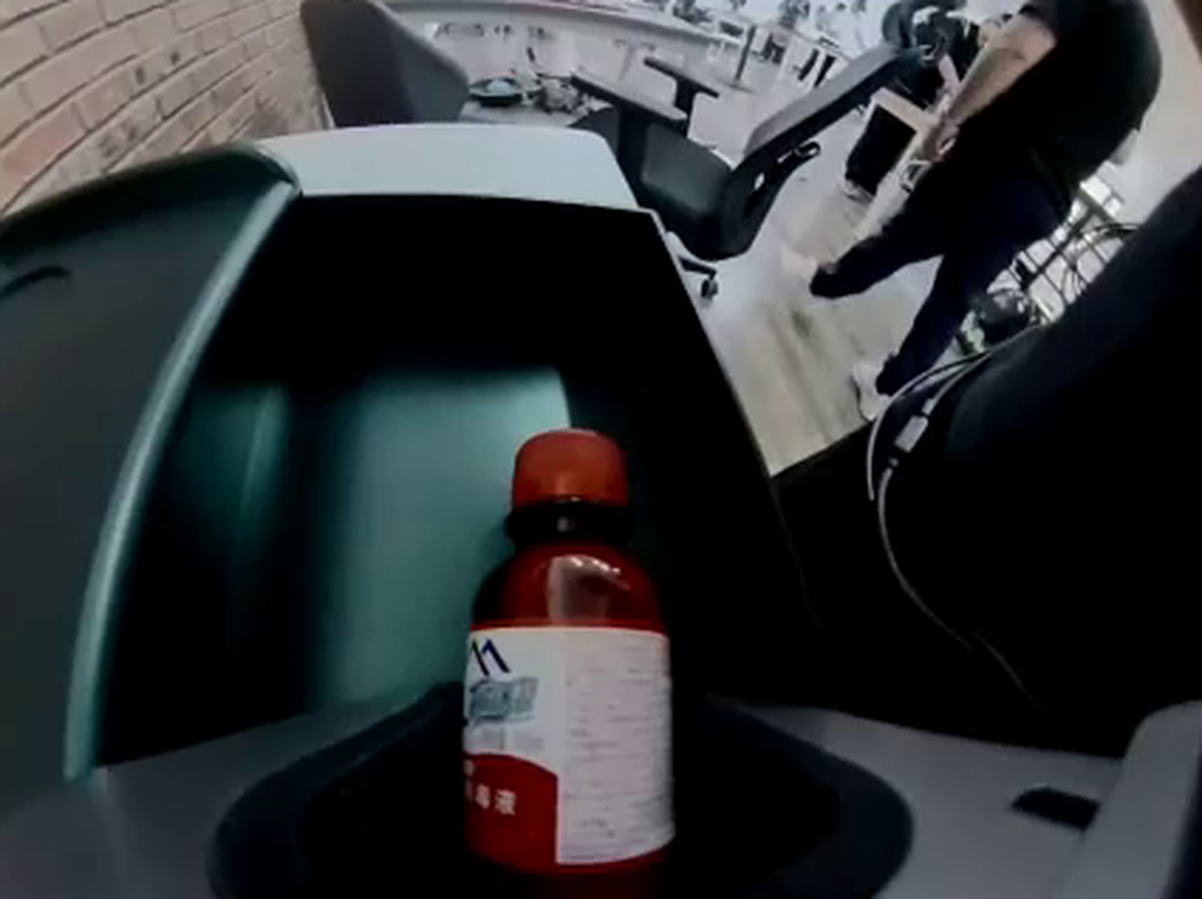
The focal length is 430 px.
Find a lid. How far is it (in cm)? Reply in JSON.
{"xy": [564, 465], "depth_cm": 9.1}
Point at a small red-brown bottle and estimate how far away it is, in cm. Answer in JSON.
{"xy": [569, 685], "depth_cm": 6.8}
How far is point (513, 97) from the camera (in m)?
2.07
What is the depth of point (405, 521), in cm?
13.6
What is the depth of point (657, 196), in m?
0.87
